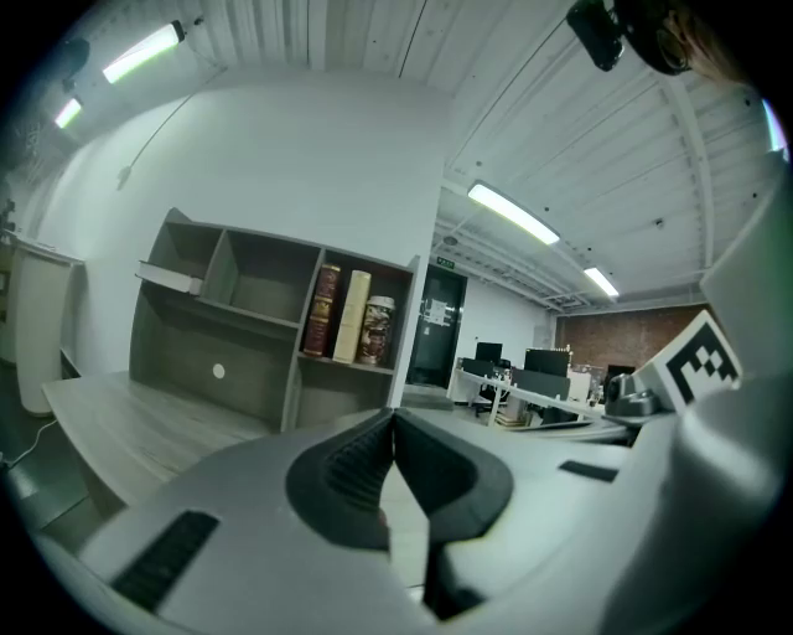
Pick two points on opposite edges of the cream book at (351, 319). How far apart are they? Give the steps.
Real size ~ 22.1 cm
Edge pixels: (342, 362), (362, 271)
Size in the image = sqrt((362 - 342)**2 + (362 - 271)**2) = 93 px
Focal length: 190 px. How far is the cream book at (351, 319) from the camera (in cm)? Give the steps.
Depth = focal length * real size / size in the image = 190 * 22.1 / 93 = 45.2 cm
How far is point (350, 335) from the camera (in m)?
0.42
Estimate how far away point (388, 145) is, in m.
0.69
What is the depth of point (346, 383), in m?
0.56
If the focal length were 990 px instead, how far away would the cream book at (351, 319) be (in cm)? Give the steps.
Depth = focal length * real size / size in the image = 990 * 22.1 / 93 = 235.3 cm
